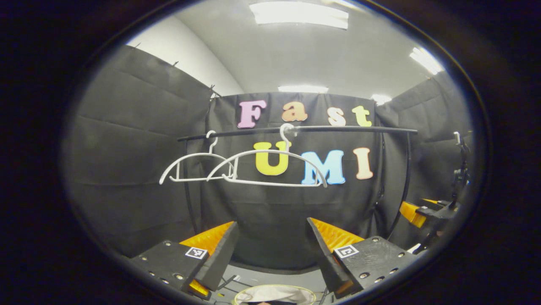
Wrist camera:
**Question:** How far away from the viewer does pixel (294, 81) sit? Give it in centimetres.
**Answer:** 263.5 cm or so.

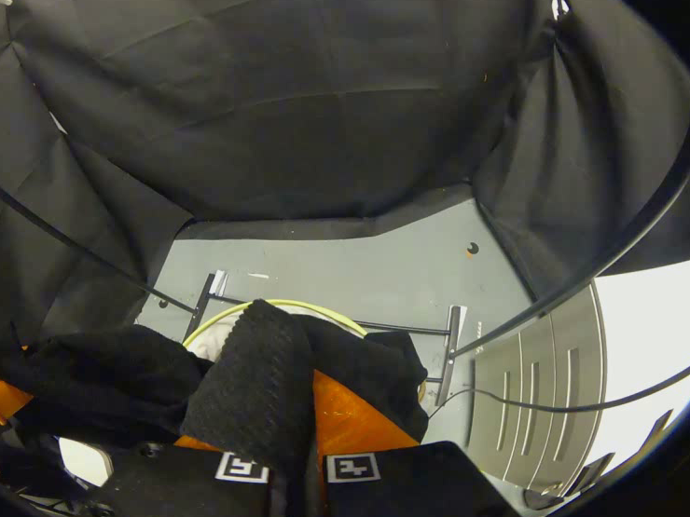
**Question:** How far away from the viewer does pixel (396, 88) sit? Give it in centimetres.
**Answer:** 67.7 cm or so.

